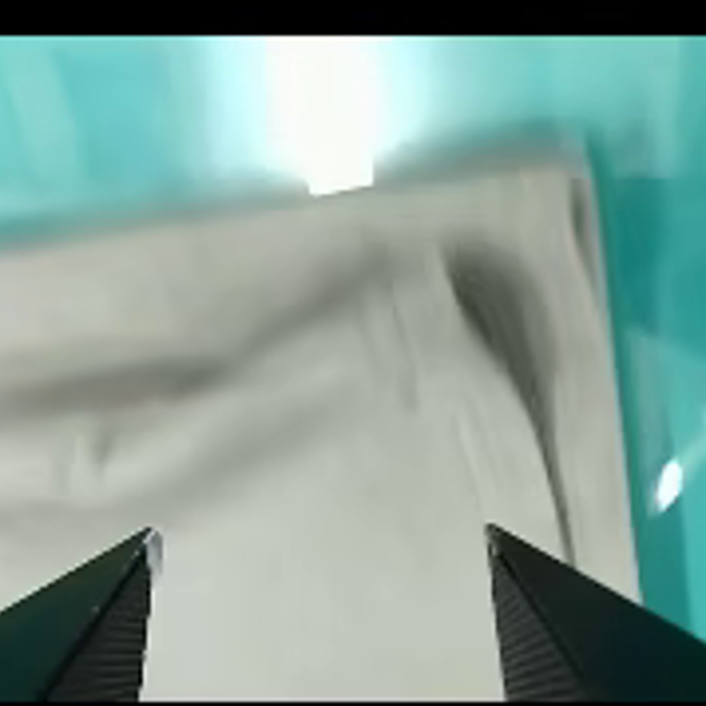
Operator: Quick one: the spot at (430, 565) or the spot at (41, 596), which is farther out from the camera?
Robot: The spot at (430, 565).
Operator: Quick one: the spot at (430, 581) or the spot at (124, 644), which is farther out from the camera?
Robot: The spot at (430, 581).
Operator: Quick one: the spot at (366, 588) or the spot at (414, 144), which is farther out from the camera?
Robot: The spot at (366, 588).
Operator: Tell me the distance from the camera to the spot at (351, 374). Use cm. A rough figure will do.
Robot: About 25 centimeters.
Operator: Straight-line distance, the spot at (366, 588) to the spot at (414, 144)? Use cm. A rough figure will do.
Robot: About 13 centimeters.
